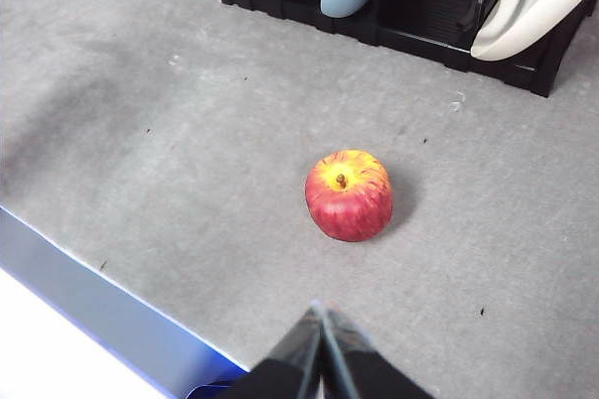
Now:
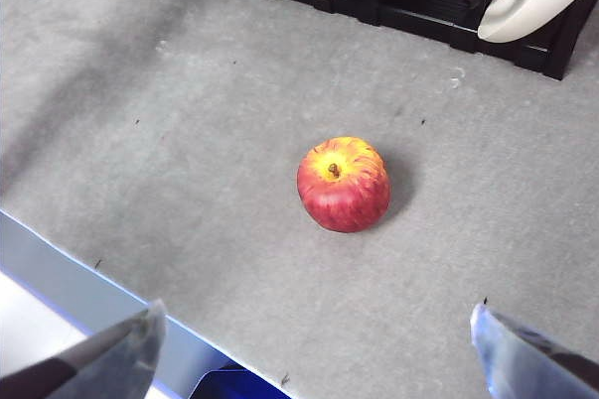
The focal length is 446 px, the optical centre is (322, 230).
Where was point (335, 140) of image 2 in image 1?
[343, 152]
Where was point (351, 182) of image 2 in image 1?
[357, 192]
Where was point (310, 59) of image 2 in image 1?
[318, 78]
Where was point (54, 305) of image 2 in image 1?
[56, 304]
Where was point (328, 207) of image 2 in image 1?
[335, 215]
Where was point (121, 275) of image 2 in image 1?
[126, 277]
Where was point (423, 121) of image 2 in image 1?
[425, 140]
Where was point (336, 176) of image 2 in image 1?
[343, 186]
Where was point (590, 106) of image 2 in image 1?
[582, 132]
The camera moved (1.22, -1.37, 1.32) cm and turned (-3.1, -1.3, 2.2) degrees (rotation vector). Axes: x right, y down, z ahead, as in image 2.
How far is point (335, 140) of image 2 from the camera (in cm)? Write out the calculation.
In image 1: (343, 152)
Lens distortion: small
Corrected for the turn = (343, 152) rotated by (3.1, 1.3, -2.2) degrees = (350, 126)
Disparity in x = 350 - 335 = 15 px
Pixels from centre = 350 - 322 = 28 px
Depth = (focal length · move right - pixels from centre · move ahead) / disparity = (446 · 1.22 - 28 · 1.32) / 15 = (544.12 - 36.96) / 15 = 507.16 / 15 = 33.8 cm
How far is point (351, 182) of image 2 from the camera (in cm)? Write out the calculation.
In image 1: (357, 192)
Lens distortion: small
Corrected for the turn = (357, 192) rotated by (3.1, 1.3, -2.2) degrees = (365, 166)
Disparity in y = 166 - 182 = -16 px
Pixels from centre = 166 - 230 = -64 px
Depth = (focal length · move down - pixels from centre · move ahead) / disparity = (446 · (-1.37) - (-64) · 1.32) / (-16) = (-611.02 - (-84.48)) / (-16) = -526.54 / (-16) = 32.9 cm
